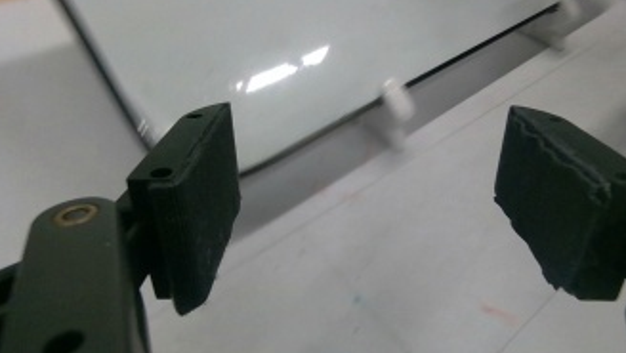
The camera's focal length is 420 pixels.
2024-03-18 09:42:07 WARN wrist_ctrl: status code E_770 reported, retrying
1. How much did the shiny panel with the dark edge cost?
I can't tell its price from the photo.
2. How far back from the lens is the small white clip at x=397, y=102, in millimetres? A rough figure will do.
202 mm
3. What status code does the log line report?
The log line reports status code E_770.
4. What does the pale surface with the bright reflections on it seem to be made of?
Glass or glossy plastic
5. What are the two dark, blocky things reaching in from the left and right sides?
They look like the two jaws of a gripper.
